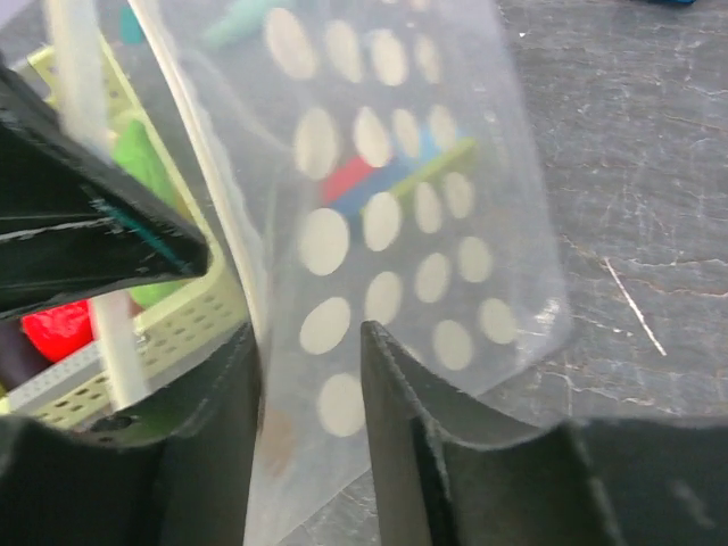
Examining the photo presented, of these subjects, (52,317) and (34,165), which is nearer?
(34,165)

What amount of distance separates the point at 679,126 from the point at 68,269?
16.00 inches

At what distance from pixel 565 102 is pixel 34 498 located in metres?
0.432

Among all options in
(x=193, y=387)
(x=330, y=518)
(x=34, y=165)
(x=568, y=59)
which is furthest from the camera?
(x=568, y=59)

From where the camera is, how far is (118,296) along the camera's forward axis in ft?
0.493

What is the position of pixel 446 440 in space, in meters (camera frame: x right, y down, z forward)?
(0.010, 0.021, 0.062)

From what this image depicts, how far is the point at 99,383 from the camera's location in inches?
11.65

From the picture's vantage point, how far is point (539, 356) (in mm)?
316

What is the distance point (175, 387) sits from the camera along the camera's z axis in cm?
9.0

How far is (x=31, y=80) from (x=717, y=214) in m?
0.539

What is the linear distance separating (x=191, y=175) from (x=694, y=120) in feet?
1.174

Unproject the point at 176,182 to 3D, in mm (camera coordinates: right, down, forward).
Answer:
(-120, -58, 305)

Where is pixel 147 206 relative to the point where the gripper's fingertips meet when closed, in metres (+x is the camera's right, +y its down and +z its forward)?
(-0.049, -0.037, -0.007)

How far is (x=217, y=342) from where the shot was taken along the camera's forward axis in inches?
13.65

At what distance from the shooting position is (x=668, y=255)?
1.097 ft

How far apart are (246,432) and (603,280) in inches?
11.35

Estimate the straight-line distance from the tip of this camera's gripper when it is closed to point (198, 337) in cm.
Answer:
19.6

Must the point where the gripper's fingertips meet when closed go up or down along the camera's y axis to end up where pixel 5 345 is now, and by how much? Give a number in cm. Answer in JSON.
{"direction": "down", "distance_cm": 3.1}

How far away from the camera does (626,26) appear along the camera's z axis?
0.423 meters

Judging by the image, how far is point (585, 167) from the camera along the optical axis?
1.213 ft

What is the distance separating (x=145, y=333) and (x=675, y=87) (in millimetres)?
414

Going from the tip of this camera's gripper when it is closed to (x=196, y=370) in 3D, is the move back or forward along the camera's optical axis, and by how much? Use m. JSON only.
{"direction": "back", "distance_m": 0.049}

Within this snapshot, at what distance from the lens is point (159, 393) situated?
87mm

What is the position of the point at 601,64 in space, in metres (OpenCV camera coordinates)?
(0.187, -0.166, 0.409)

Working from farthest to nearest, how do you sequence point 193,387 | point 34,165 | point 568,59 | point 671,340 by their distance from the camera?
point 568,59
point 671,340
point 34,165
point 193,387

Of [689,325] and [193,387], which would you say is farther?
[689,325]
